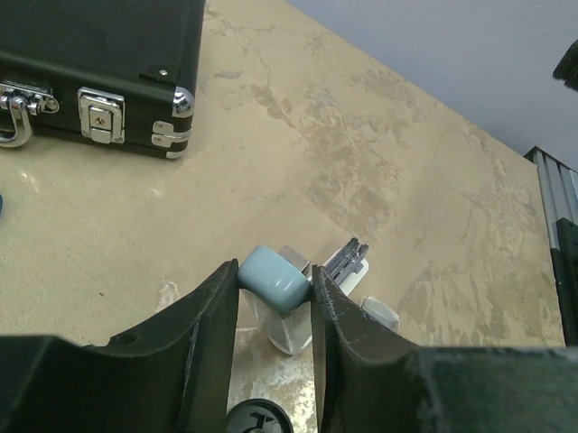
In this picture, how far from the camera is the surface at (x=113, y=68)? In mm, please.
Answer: 234 mm
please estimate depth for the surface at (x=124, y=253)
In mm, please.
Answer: 226 mm
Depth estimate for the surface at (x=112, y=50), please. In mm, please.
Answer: 245 mm
